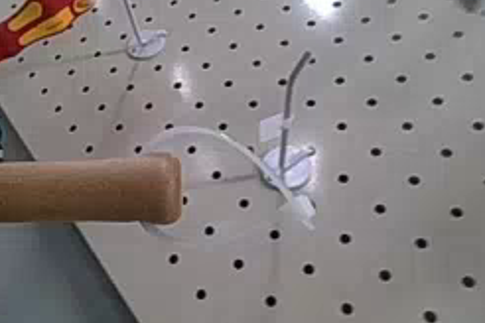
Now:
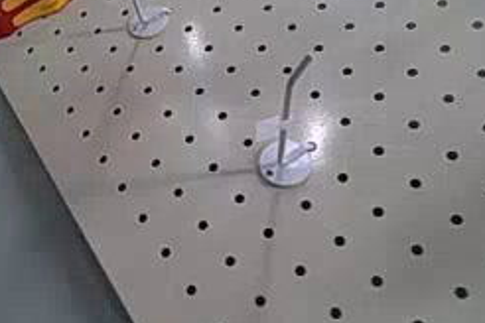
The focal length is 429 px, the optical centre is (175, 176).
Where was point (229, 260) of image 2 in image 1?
[237, 263]
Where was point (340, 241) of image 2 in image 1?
[345, 238]
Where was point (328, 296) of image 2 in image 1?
[337, 292]
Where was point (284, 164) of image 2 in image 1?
[286, 168]
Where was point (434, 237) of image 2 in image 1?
[437, 230]
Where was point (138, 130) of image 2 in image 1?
[141, 144]
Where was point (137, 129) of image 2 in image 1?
[139, 142]
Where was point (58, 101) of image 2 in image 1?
[60, 120]
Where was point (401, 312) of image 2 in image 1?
[411, 304]
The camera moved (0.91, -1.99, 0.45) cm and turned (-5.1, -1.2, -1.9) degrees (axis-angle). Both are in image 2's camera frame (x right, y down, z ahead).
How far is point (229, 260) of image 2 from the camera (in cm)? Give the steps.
Same point in image 1: (237, 263)
Lens distortion: small
Corrected for the turn = (237, 263) rotated by (5.1, 1.2, 1.9) degrees = (243, 226)
Disparity in y = 226 − 260 = -34 px
Pixels from centre = 226 − 176 = 50 px
Depth = (focal length × move down − pixels from centre × move ahead) / disparity = (429 × (-1.99) − 50 × 0.45) / (-34) = (-853.71 − 22.5) / (-34) = -876.21 / (-34) = 25.8 cm
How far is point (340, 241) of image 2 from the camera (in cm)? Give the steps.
Same point in image 1: (345, 238)
Lens distortion: small
Corrected for the turn = (345, 238) rotated by (5.1, 1.2, 1.9) degrees = (352, 206)
Disparity in y = 206 − 241 = -35 px
Pixels from centre = 206 − 176 = 30 px
Depth = (focal length × move down − pixels from centre × move ahead) / disparity = (429 × (-1.99) − 30 × 0.45) / (-35) = (-853.71 − 13.5) / (-35) = -867.21 / (-35) = 24.8 cm
